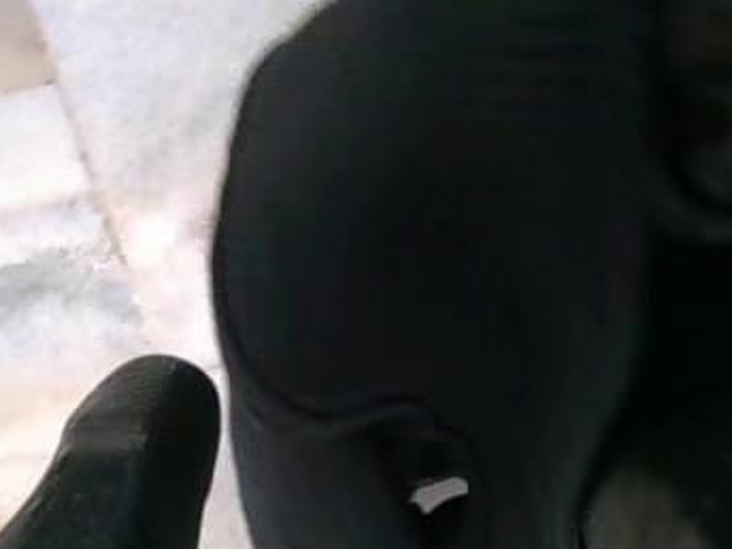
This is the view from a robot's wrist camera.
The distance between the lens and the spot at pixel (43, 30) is 78.2 cm.
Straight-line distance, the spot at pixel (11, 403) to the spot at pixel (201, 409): 66.4 cm.
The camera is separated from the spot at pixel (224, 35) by 78.7 cm.
